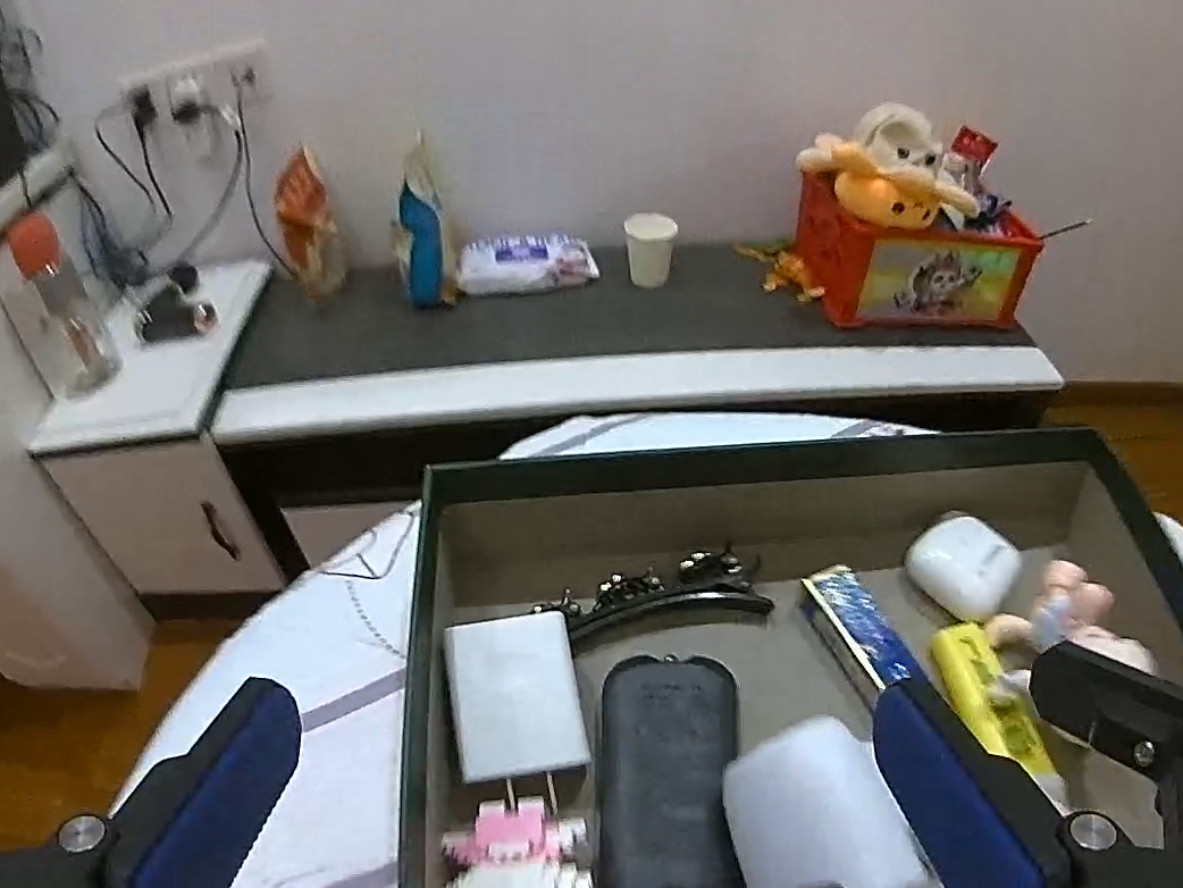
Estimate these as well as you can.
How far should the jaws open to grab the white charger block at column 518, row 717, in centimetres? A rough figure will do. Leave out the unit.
4
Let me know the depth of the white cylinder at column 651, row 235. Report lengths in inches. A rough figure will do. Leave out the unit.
36
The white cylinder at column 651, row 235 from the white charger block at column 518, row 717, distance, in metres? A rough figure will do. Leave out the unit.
0.83
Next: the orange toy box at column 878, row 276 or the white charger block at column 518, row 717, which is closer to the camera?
white charger block
